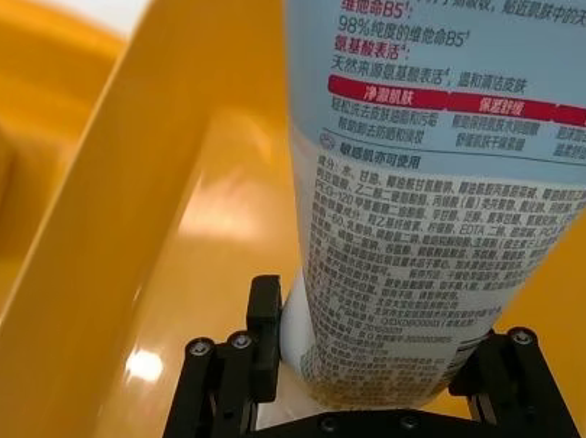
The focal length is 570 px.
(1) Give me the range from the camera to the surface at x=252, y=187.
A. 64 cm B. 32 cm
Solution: B.
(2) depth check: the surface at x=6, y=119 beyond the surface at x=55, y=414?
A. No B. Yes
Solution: B.
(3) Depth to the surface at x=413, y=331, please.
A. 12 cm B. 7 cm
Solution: A.
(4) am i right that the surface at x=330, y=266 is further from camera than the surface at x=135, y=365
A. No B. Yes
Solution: A.
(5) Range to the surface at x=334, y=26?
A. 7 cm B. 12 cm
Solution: A.
